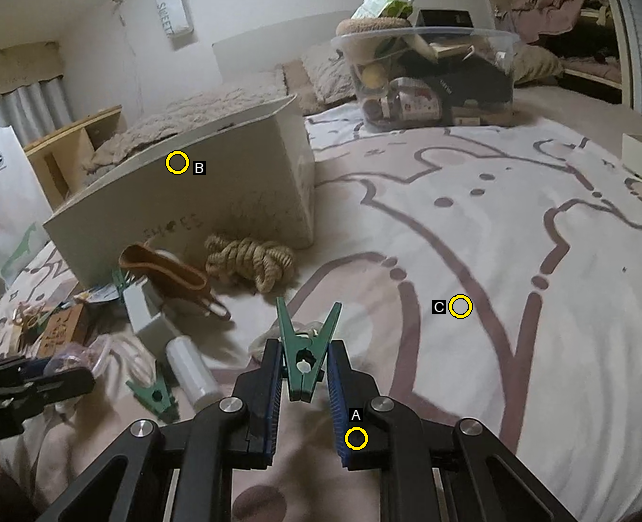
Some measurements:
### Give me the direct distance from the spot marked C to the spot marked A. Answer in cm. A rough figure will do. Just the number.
12

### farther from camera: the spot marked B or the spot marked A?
spot marked B

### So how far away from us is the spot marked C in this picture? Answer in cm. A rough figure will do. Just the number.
16

